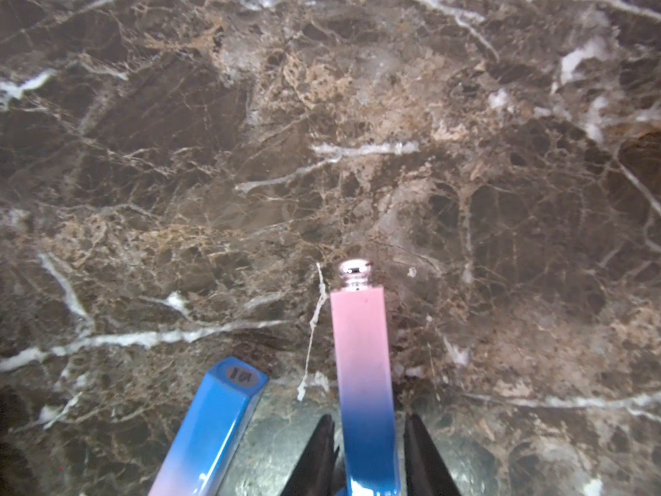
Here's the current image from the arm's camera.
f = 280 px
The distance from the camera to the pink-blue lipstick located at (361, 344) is 101 millimeters.
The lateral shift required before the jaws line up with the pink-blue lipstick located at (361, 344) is 3 millimeters left.
